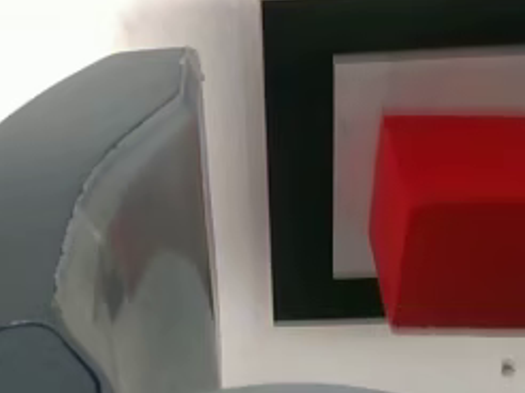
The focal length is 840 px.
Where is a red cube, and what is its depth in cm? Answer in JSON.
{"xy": [479, 201], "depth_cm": 18.6}
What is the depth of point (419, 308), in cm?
19.9
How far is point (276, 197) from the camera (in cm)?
23.3
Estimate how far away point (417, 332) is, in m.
0.255
